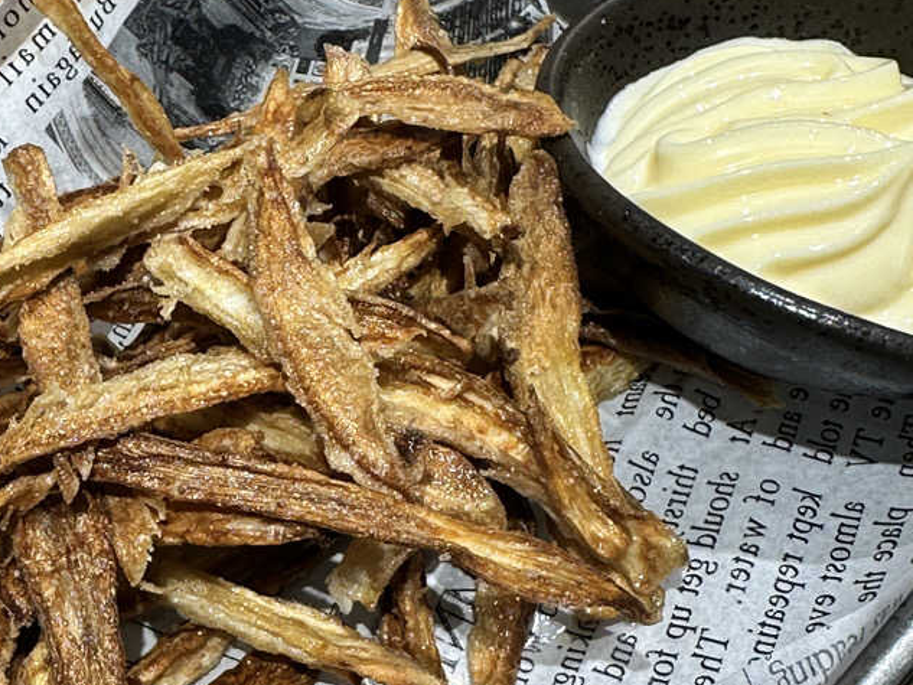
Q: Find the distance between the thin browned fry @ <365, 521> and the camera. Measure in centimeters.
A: It's 29.1 centimeters away.
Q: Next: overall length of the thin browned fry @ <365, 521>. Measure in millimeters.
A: Maybe 80 millimeters.
